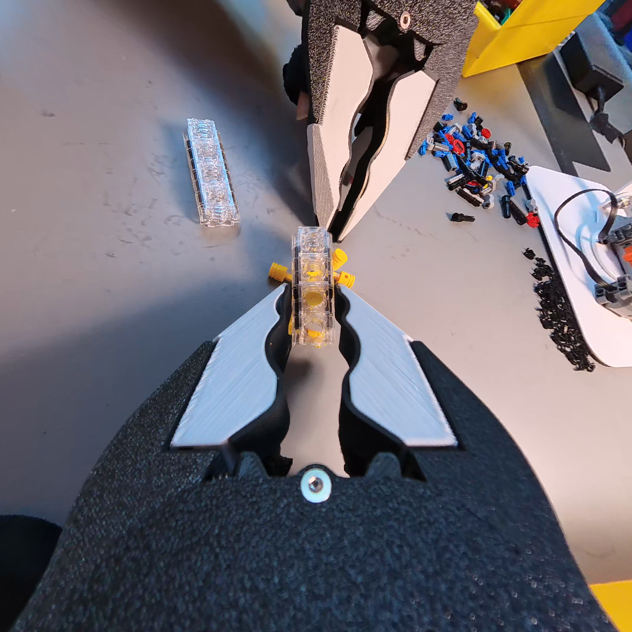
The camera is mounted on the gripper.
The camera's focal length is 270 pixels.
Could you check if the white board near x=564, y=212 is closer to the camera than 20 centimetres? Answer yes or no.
No
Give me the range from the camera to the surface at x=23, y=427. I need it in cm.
11.4 centimetres
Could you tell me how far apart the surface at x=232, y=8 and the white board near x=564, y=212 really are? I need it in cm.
38.5 centimetres
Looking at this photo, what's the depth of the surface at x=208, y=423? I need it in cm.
6.7 centimetres
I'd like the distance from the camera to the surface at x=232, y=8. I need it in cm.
23.6 centimetres
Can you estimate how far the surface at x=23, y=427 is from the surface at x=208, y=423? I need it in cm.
11.1 centimetres
